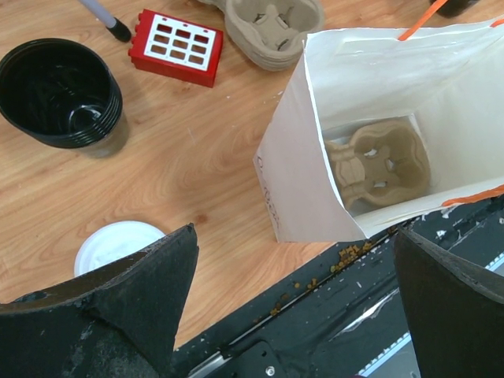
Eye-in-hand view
the bag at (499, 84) left or right of hand - right
left or right from the fingertips to the black cup at (57, 90) - left
finger-to-white lid gap - 0.287 meters
tool tip to the black cup at (57, 90) along axis - 0.207 meters
the bag approach depth from fingertips - 0.187 meters
